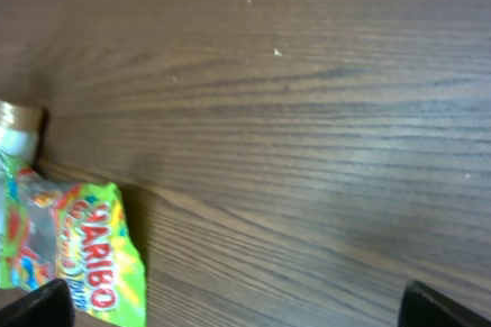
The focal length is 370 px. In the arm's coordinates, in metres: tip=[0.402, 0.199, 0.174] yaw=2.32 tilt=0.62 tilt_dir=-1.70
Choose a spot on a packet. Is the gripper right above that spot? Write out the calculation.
Packet: pixel (69, 243)
Spot straight below the gripper: (341, 225)
Error right in the picture ≈ -0.218 m
Error up in the picture ≈ -0.023 m
Picture right, in the arm's axes = (cos(yaw), sin(yaw)) = (cos(2.32), sin(2.32)) = (-0.681, 0.732)
Picture up, in the arm's axes = (-sin(yaw), cos(yaw)) = (-0.732, -0.681)
Move = error right · picture right + error up · picture up = -0.218 · (-0.681, 0.732) + (-0.023) · (-0.732, -0.681) = (0.165, -0.144) m
Goal = tip + move = (0.402, 0.199) + (0.165, -0.144) = (0.567, 0.055) m
Distance to move = √(0.165² + (-0.144)²) = 0.219 m
Lined up (within 0.02 m)? 0.219 ≥ 0.02, so no
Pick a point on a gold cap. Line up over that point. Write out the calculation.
Gold cap: pixel (16, 117)
Spot straight below the gripper: (341, 225)
Error right in the picture ≈ -0.310 m
Error up in the picture ≈ 0.092 m
Picture right, in the arm's axes = (cos(yaw), sin(yaw)) = (cos(2.32), sin(2.32)) = (-0.681, 0.732)
Picture up, in the arm's axes = (-sin(yaw), cos(yaw)) = (-0.732, -0.681)
Move = error right · picture right + error up · picture up = -0.310 · (-0.681, 0.732) + 0.092 · (-0.732, -0.681) = (0.144, -0.290) m
Goal = tip + move = (0.402, 0.199) + (0.144, -0.290) = (0.546, -0.091) m
Distance to move = √(0.144² + (-0.290)²) = 0.324 m
Lined up already (within 0.02 m)? 0.324 ≥ 0.02, so no
